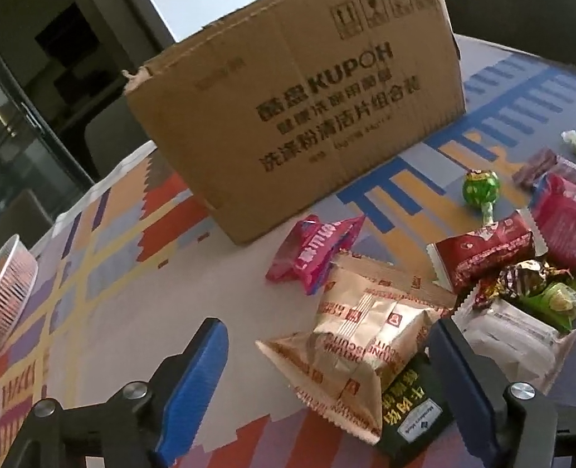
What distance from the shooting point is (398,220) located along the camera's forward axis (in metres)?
0.221

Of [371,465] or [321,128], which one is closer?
[371,465]

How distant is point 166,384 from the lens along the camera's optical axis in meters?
0.077

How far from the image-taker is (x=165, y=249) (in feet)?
1.098

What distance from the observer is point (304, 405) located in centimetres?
16.7

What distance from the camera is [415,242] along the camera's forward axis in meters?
0.203

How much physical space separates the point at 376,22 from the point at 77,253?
505 mm

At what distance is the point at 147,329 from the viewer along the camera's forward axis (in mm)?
268

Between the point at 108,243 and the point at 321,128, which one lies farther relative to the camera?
the point at 108,243

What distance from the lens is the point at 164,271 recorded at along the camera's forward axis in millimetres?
311

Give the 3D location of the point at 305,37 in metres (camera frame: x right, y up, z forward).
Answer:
(0.008, 0.121, 0.186)

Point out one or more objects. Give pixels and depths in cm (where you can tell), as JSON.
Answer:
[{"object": "pink pack", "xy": [312, 248], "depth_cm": 19.1}, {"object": "white basket", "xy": [0, 296]}, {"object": "gold biscuit bag", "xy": [365, 335], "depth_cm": 12.9}]

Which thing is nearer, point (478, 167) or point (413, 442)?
point (413, 442)

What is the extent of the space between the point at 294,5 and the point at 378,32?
0.200 ft

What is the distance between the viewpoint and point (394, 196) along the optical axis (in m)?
0.238

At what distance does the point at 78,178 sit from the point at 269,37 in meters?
1.647

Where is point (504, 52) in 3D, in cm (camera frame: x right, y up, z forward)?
(25.0, 21.9, 30.4)

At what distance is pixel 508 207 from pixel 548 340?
0.105 m
